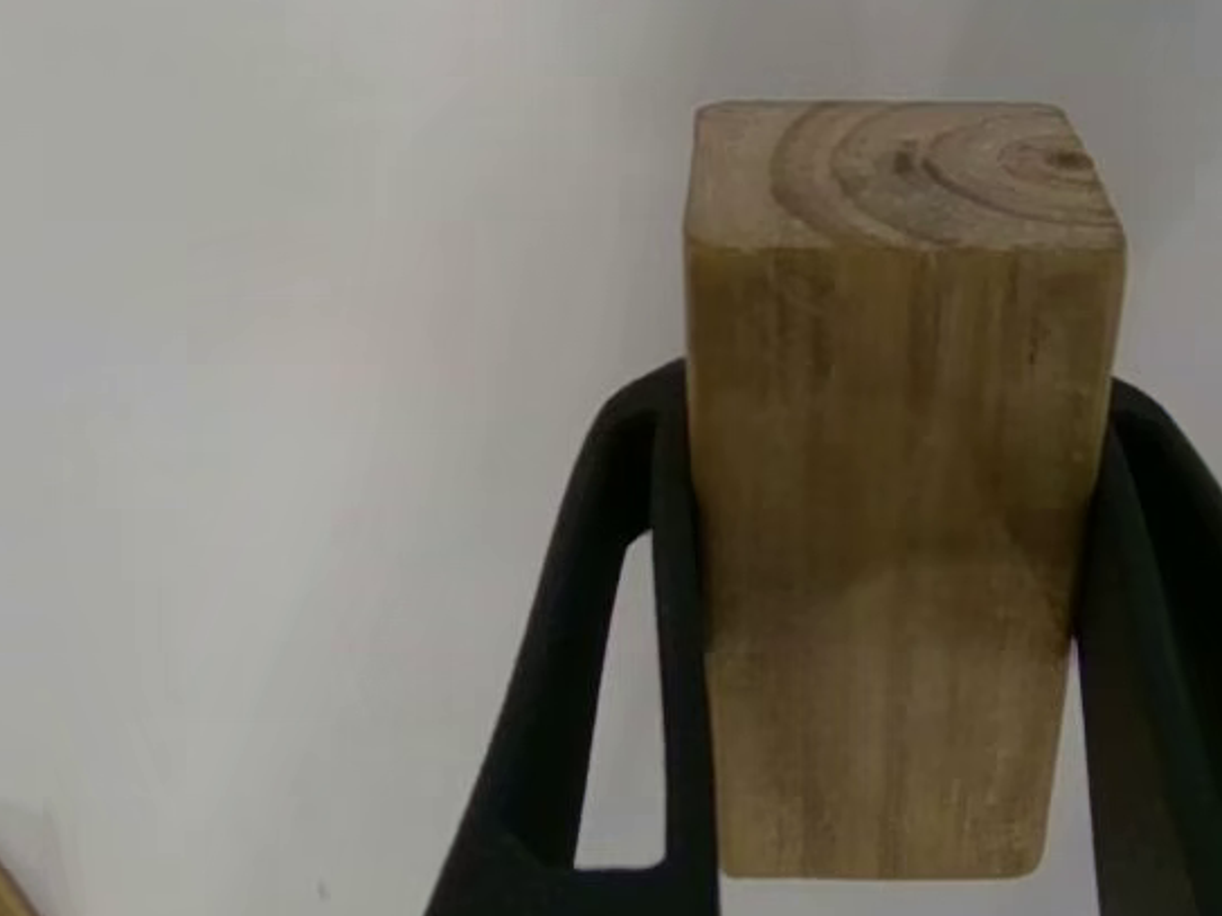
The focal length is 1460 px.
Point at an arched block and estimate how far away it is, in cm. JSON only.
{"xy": [896, 487], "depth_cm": 10.1}
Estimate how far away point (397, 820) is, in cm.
22.2
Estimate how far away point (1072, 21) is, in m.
0.157
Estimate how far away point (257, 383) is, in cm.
18.4
